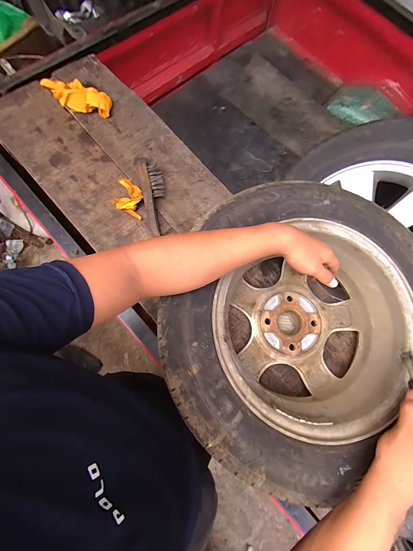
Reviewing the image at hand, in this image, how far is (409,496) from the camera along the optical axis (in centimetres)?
27.3

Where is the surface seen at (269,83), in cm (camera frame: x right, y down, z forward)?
(27.7, -84.8, 106.7)

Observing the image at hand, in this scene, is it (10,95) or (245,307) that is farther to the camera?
(10,95)

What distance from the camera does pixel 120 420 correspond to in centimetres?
25.0

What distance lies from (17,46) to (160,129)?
74.3cm

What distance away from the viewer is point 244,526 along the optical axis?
108.0 cm

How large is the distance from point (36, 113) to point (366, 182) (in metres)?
0.827

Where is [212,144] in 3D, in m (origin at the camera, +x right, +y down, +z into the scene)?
(0.024, -0.549, 1.011)

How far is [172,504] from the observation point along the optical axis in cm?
24.3

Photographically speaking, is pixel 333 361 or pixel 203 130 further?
pixel 203 130

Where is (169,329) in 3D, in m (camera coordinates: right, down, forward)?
(-0.056, 0.082, 0.366)

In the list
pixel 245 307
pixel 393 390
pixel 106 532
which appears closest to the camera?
pixel 106 532

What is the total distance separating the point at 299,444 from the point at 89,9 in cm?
157.1

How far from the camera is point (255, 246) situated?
0.341 m

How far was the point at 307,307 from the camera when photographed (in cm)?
52.3

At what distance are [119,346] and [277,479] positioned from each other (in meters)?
1.178

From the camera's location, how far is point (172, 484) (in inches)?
10.52

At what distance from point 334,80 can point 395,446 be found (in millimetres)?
1438

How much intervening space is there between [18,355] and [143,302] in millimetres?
319

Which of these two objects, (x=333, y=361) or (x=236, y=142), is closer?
(x=333, y=361)

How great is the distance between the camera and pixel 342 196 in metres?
0.440

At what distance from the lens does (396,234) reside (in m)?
0.435

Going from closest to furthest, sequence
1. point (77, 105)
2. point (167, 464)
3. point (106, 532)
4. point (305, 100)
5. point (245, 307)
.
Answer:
point (106, 532), point (167, 464), point (245, 307), point (77, 105), point (305, 100)
